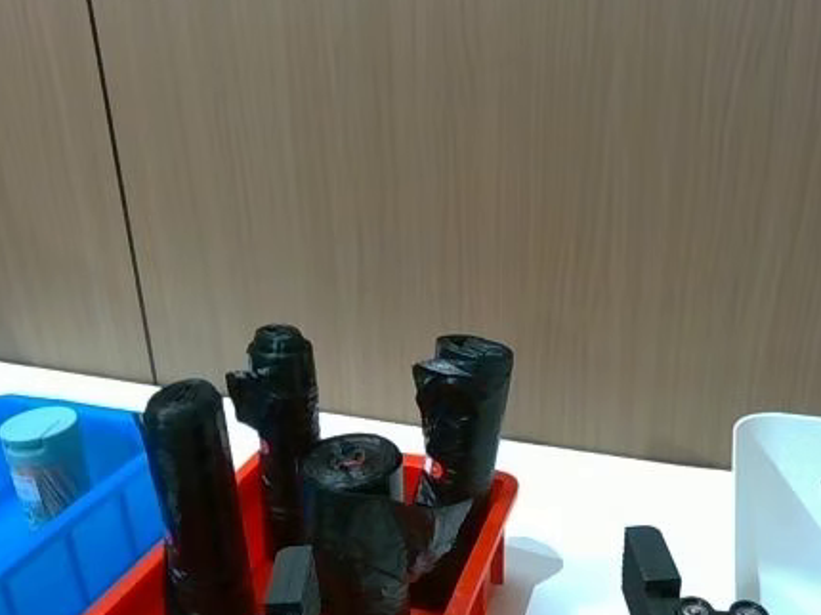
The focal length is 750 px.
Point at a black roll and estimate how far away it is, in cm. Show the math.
Position in the image: (209, 589)
Endpoints: (162, 517), (238, 506)
Span in pixels = √((238 - 162)² + (517 - 506)²) = 77 px
True span ≈ 3.7 cm
Depth = focal length × true span / span in pixels = 750 × 3.7 / 77 = 36.0 cm
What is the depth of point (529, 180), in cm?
57.5
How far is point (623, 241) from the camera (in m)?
0.569
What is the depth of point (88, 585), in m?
0.461
